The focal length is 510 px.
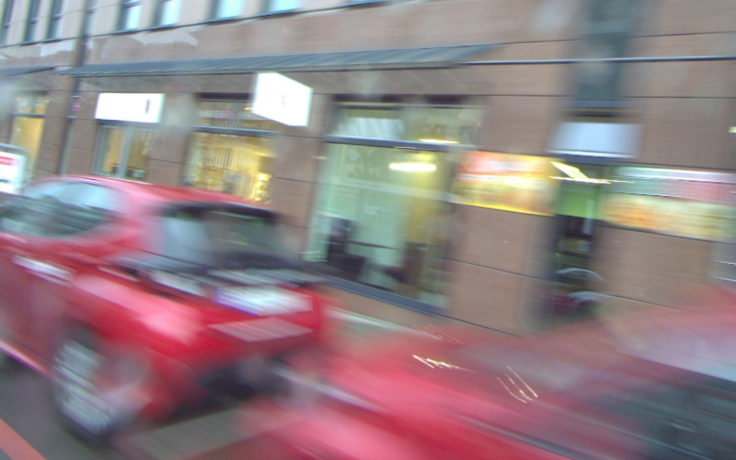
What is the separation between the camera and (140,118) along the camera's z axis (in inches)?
439

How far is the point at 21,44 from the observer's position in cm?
1535

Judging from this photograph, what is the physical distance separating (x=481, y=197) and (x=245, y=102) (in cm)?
507

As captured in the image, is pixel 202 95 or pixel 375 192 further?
pixel 202 95

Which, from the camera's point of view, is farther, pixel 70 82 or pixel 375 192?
pixel 70 82

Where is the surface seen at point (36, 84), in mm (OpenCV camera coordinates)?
(-8693, -3713, 14263)

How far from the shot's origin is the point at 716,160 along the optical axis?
4493 millimetres

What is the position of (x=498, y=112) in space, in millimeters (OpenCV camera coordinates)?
(1564, -1358, 5945)

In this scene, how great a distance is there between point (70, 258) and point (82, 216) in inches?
15.4

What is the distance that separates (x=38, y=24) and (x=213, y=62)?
9003 mm

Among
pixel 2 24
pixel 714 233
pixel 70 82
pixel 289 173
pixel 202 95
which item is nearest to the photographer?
pixel 714 233

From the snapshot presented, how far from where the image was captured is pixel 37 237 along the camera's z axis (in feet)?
12.8

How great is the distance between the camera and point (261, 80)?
341 inches

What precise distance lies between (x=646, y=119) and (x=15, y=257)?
551 cm

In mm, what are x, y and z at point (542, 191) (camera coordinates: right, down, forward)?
(1961, -410, 5513)

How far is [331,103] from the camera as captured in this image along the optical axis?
7820mm

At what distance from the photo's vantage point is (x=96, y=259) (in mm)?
3293

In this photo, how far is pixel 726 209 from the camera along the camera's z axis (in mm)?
4427

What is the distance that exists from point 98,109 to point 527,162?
415 inches

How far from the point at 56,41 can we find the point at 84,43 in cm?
134

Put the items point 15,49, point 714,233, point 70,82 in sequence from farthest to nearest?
point 15,49, point 70,82, point 714,233

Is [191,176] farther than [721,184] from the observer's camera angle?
Yes

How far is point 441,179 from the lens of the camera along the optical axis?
451 inches
